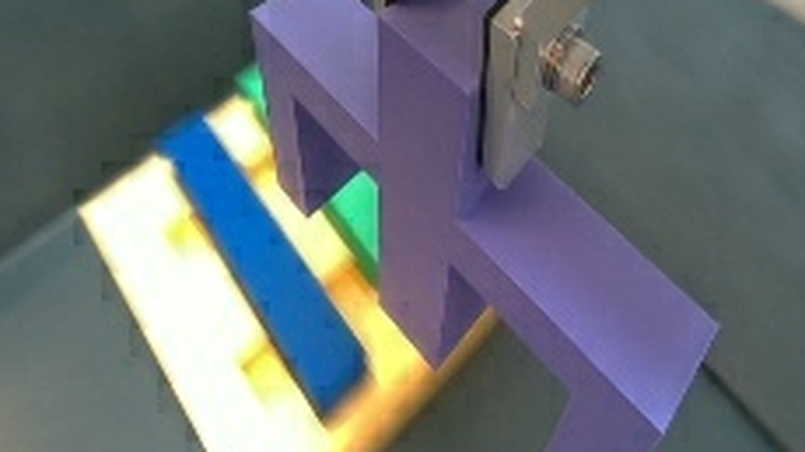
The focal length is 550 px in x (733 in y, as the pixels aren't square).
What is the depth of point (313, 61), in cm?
18.2
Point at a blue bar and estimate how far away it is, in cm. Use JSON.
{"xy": [320, 348], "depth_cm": 33.2}
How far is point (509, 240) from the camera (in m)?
0.152
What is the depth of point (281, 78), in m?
0.196
